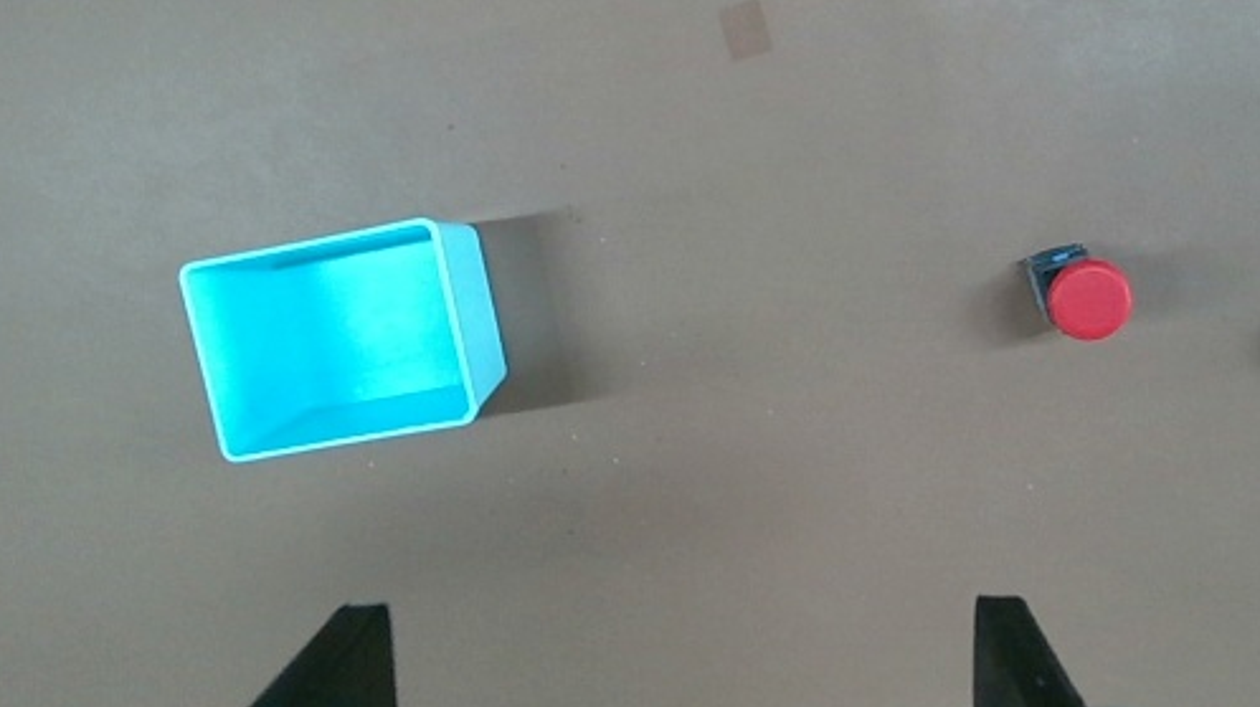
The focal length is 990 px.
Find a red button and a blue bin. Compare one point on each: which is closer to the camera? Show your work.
Red button: at (1088, 297), depth ≈ 46.0 cm
Blue bin: at (351, 335), depth ≈ 57.6 cm
Depths: 46.0 < 57.6
Answer: red button
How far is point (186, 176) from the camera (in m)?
0.58
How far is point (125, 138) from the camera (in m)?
0.58
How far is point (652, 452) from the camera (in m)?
0.57
